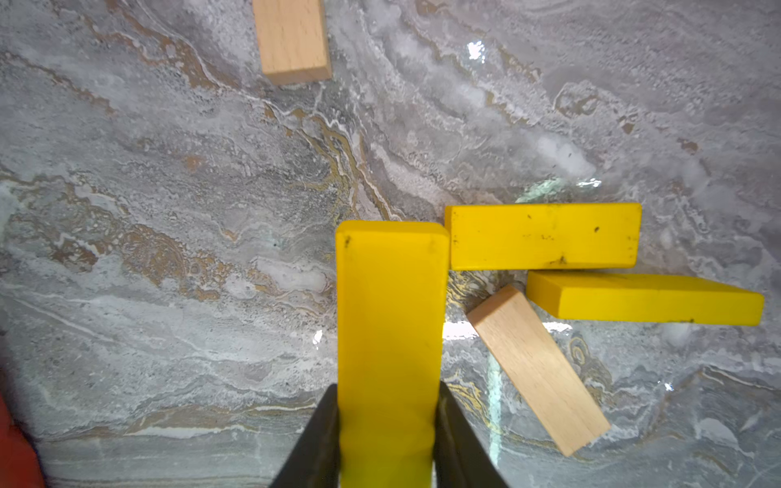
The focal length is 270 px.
The yellow building block near column 391, row 256 — depth? Reply in plain English. Answer: It's 7.0 cm away.
What's the range from the camera to the wooden block near column 516, row 338? Reply in plain English. Answer: Somewhere near 13.8 cm.
So how long's the wooden block near column 516, row 338? Reply in plain English. Answer: Looks like 9.1 cm.
How wide does the hand have to open to take the wooden block near column 516, row 338? Reply in plain English. Answer: I'd estimate 2.9 cm.
How much distance lies between the yellow building block near column 391, row 256 and the wooden block near column 516, row 338, point to point? Reply in plain English. Answer: roughly 10.3 cm
Estimate depth: the tan wood building block near column 289, row 21. Reply in plain English. Answer: Its depth is about 11.9 cm.
